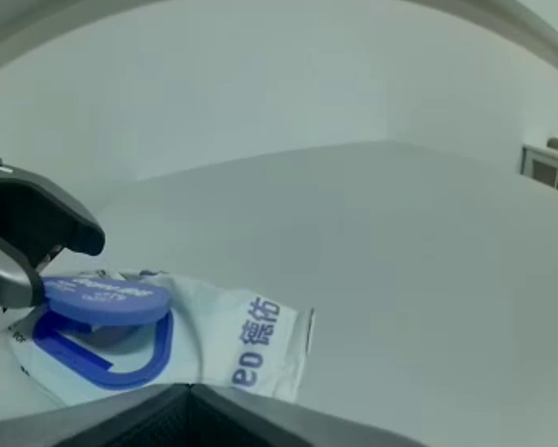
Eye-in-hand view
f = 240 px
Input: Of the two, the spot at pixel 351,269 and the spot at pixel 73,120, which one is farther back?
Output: The spot at pixel 73,120.
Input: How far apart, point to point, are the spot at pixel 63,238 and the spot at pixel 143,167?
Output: 27.9 inches.
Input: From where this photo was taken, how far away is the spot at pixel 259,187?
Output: 18.9 inches.
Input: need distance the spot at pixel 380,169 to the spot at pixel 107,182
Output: 32.3 inches.
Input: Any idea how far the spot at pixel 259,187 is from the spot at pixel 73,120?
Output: 26.9 inches.
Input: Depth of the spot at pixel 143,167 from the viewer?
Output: 29.1 inches.
